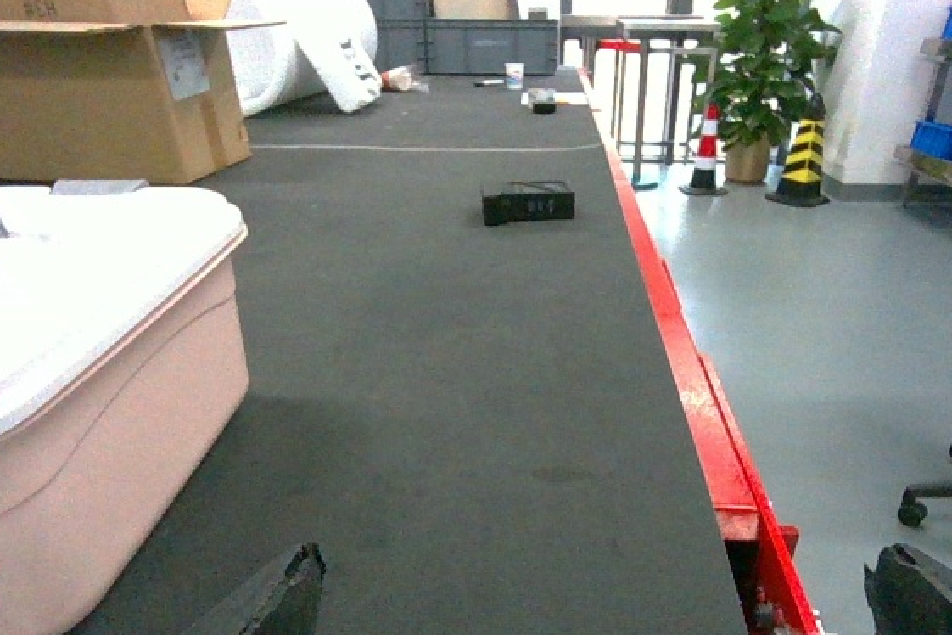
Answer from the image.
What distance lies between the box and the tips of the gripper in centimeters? ~32.6 centimeters
